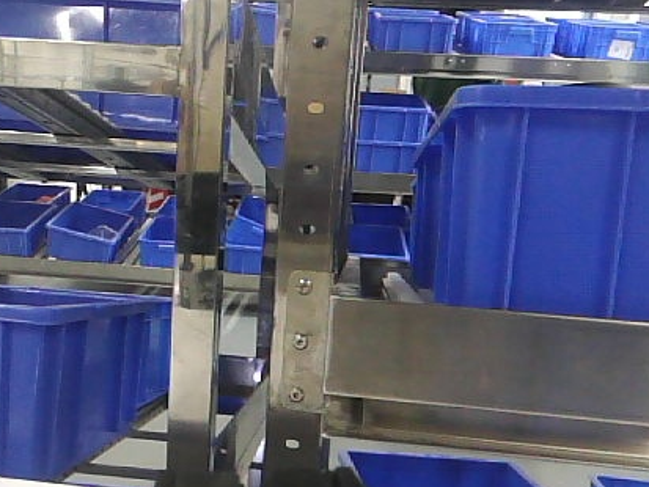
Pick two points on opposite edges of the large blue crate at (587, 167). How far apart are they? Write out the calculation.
Physical span ~ 14.8 cm
Opposite edges: (583, 315), (590, 87)
Span in pixels = sqrt((590 - 583)**2 + (315 - 87)**2) = 228 px
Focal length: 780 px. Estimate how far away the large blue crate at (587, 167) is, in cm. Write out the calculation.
Distance from the camera = focal length * physical span / span in pixels = 780 * 14.8 / 228 = 50.6 cm
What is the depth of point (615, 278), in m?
0.518
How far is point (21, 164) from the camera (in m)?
1.220
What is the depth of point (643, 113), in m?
0.502
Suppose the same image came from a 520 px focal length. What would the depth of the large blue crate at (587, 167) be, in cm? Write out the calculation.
Distance from the camera = focal length * physical span / span in pixels = 520 * 14.8 / 228 = 33.8 cm
